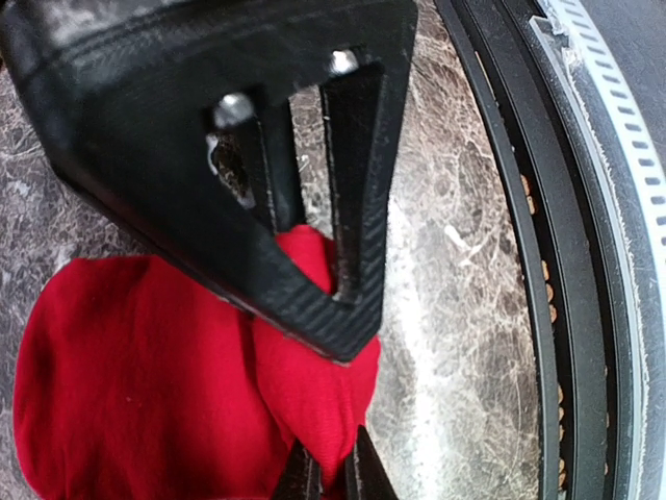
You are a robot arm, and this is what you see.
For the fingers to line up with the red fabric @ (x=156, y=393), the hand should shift 2 inches to the left.
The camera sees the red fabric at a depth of 4 inches.
